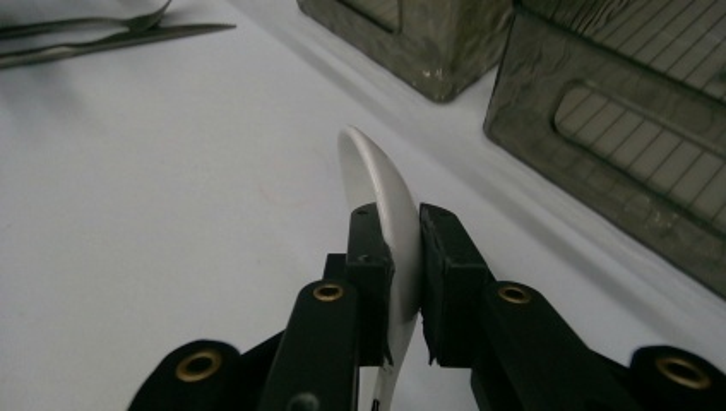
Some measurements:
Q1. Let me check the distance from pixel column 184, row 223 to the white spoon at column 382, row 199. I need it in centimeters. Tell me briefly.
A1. About 14.2 centimeters.

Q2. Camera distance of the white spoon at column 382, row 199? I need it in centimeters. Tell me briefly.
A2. About 9.8 centimeters.

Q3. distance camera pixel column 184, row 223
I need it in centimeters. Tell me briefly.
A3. Maybe 19.8 centimeters.

